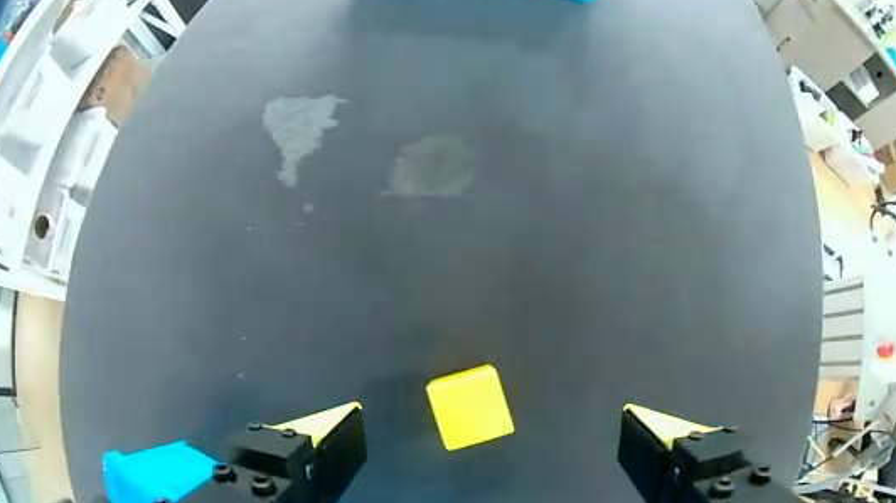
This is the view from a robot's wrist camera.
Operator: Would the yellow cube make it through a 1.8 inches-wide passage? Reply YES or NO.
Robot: YES
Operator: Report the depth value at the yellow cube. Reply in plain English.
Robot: Maybe 5.6 inches.
